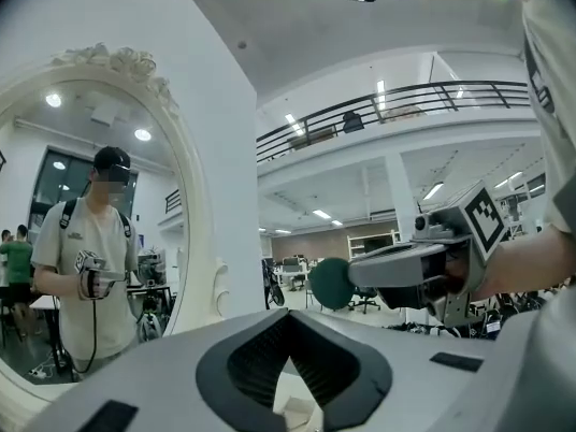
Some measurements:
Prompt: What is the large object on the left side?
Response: A mirror with an ornate white frame

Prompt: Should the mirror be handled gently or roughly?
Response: Gently

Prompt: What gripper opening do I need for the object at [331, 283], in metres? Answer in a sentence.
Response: It measures about 0.041 m.

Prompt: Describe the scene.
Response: This is a bright, white indoor workspace with an upper level behind a dark railing. On the left, an ornate white-framed mirror reflects a person in a light shirt and dark headwear holding a device. On the right, an arm reaches in with a device bearing a black-and-white marker, and desks and chairs are visible in the background.

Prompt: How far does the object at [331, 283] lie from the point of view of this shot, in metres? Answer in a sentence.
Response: It's 0.160 m away.

